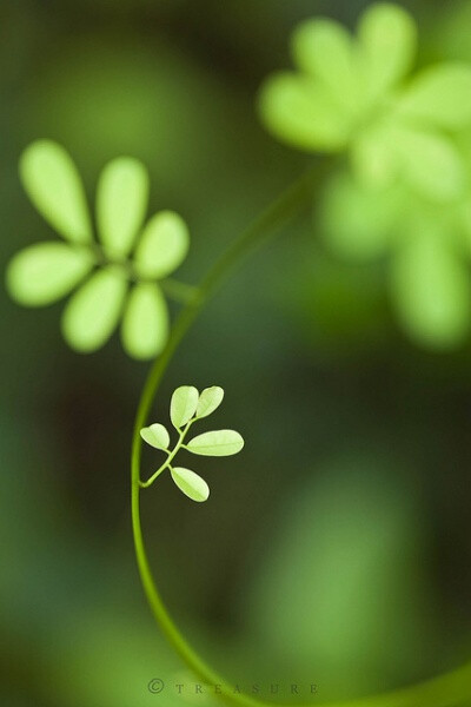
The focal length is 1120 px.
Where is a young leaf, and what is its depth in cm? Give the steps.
Position in the image: (55, 189)
Edges: (33, 143), (83, 242)
Apparent size = √((83 - 33)² + (242 - 143)²) = 111 px
Actual size ≈ 1.4 cm
Distance = focal length × actual size / apparent size = 1120 × 1.4 / 111 = 14.1 cm
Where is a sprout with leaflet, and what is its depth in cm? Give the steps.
Position in the image: (106, 261)
Edges: (45, 140), (148, 357)
Apparent size = √((148 - 45)² + (357 - 140)²) = 240 px
Actual size ≈ 3.1 cm
Distance = focal length × actual size / apparent size = 1120 × 3.1 / 240 = 14.5 cm
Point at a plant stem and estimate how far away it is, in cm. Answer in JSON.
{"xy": [168, 457], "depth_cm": 12.3}
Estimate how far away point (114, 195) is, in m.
0.143
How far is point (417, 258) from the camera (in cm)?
16.8
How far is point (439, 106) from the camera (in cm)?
13.4
